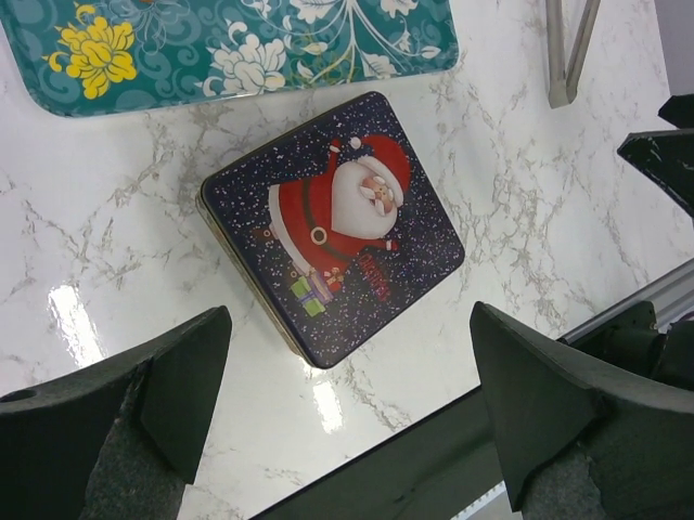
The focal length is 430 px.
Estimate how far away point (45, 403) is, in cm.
6.6
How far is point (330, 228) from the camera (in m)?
0.323
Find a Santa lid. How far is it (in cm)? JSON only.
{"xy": [388, 163], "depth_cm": 34.4}
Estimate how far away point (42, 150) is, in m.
0.297
